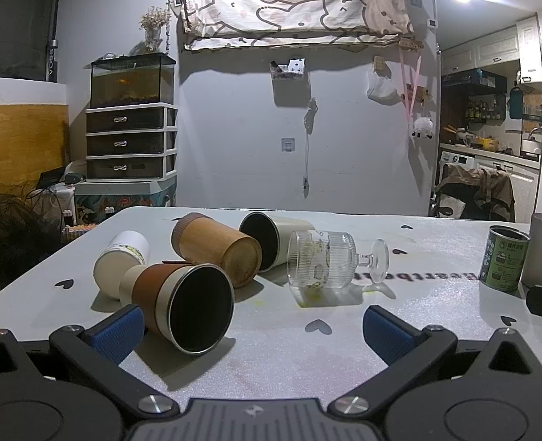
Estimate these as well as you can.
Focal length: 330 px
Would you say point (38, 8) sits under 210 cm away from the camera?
Yes
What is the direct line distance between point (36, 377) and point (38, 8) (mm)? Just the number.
1728
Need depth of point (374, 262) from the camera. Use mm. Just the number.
427
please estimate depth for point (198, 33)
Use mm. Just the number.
1171
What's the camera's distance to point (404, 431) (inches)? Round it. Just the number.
2
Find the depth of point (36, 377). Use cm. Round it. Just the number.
6
